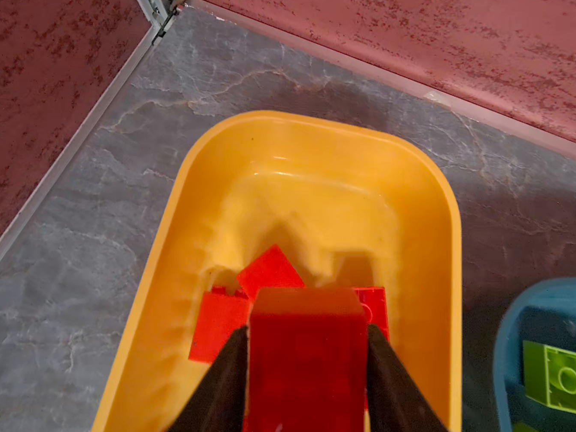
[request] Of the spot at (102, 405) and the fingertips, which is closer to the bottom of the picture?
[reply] the spot at (102, 405)
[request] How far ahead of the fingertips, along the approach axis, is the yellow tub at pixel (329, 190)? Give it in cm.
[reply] 13.9 cm
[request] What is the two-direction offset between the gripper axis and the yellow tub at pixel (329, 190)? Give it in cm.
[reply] right 2.2 cm, then down 2.4 cm
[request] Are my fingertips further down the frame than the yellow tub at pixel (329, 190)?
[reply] yes
